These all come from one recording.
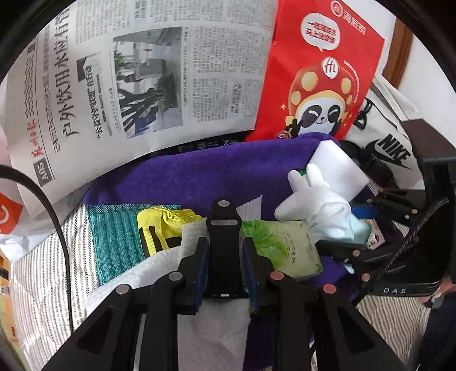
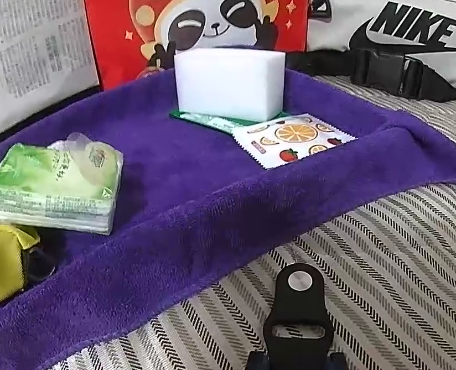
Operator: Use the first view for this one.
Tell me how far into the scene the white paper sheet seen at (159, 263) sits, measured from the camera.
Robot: Roughly 9.3 cm from the viewpoint.
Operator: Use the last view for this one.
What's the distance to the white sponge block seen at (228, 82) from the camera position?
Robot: Roughly 24.6 cm from the viewpoint.
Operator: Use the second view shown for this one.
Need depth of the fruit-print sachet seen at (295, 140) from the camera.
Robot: It's 21.3 cm away.
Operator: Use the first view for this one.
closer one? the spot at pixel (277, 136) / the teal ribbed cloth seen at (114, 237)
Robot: The teal ribbed cloth seen at (114, 237), I think.
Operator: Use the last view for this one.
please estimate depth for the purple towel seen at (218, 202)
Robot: Roughly 13.9 cm.
